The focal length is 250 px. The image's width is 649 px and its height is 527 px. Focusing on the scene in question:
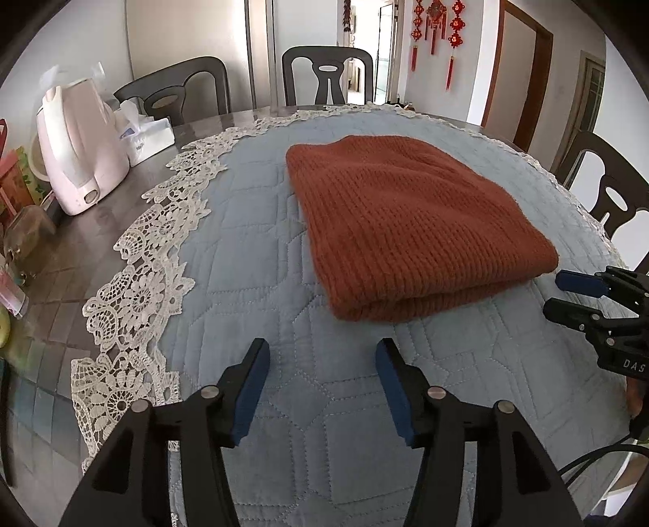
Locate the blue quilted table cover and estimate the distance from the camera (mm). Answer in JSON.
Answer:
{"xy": [260, 251], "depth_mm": 169}

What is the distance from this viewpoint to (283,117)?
0.39 m

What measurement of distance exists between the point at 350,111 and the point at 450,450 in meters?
0.52

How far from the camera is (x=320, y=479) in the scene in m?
0.08

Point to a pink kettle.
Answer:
[81,150]

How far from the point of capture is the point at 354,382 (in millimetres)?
114

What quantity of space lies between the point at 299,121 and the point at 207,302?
1.164 feet

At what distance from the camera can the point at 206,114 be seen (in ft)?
1.97

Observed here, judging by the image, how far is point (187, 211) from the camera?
20.5 centimetres

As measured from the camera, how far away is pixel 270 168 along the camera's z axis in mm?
248

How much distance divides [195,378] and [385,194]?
148mm

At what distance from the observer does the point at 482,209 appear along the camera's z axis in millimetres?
138

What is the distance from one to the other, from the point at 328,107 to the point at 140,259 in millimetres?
475

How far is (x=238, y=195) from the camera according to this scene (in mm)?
215

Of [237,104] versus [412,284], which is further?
[237,104]

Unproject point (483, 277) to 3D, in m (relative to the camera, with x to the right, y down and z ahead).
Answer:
(0.088, 0.000, 0.114)

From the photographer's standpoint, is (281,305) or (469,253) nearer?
(469,253)

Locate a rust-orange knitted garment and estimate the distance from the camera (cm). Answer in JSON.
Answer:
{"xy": [406, 219], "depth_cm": 12.2}

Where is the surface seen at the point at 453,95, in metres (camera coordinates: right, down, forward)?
(1.348, -1.846, 1.748)

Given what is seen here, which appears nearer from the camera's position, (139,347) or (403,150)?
(139,347)

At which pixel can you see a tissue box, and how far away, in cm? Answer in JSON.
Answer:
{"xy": [148, 138], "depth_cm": 30.8}
